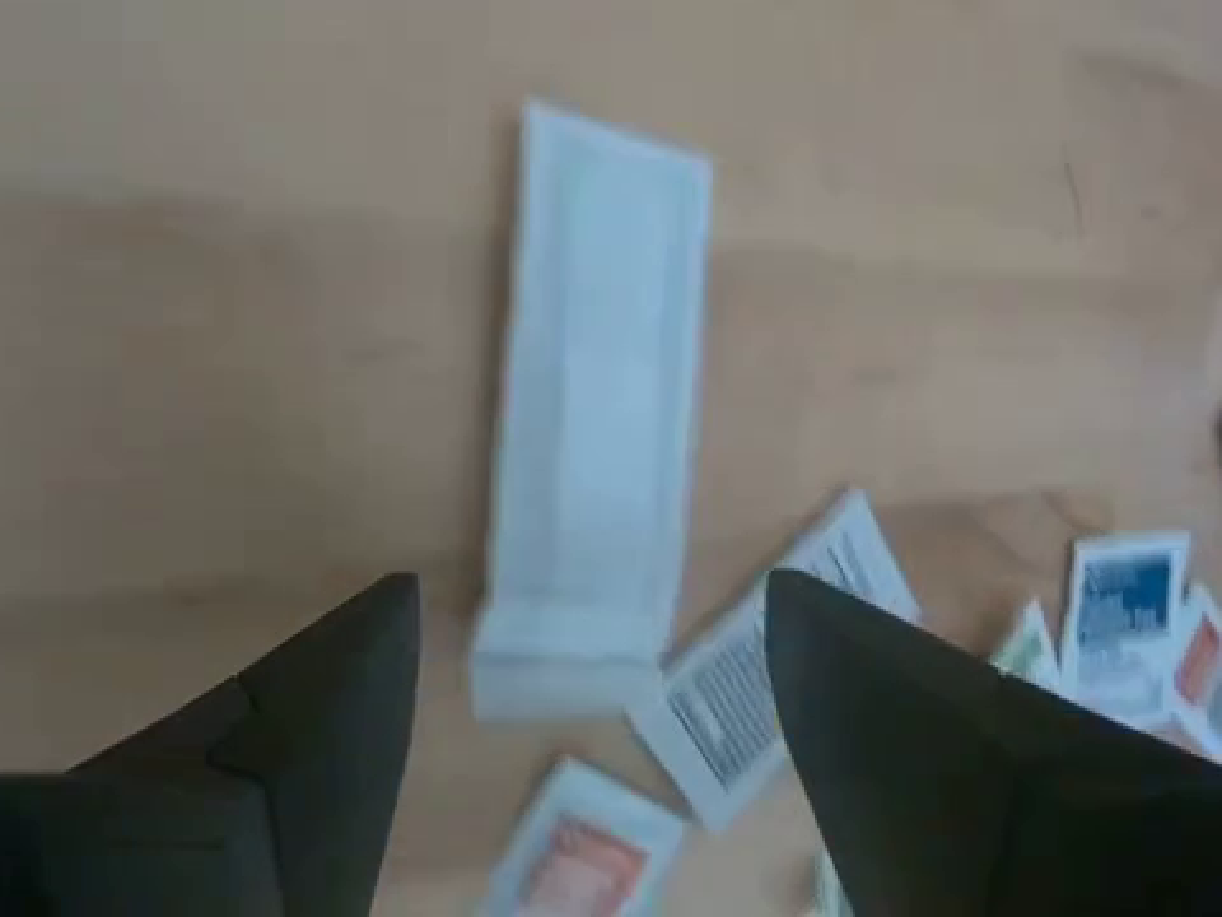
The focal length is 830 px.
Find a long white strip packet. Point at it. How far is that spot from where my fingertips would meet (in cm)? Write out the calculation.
Where the fingertips would meet: pixel (602, 602), depth ≈ 10.9 cm
Long white strip packet: pixel (594, 434), depth ≈ 12.3 cm
Forward = object depth - fingertip depth = 12.3 - 10.9 = 1.4 cm
Right of the fingertips ≈ 0.0 cm
Down from the fingertips ≈ -2.3 cm
Total distance = sqrt(forward^2 + right^2 + down^2) = sqrt(1.4^2 + 0.0^2 + (-2.3)^2) = 2.7 cm
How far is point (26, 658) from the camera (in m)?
0.09
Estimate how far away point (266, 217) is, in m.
0.10
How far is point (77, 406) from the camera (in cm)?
9.2
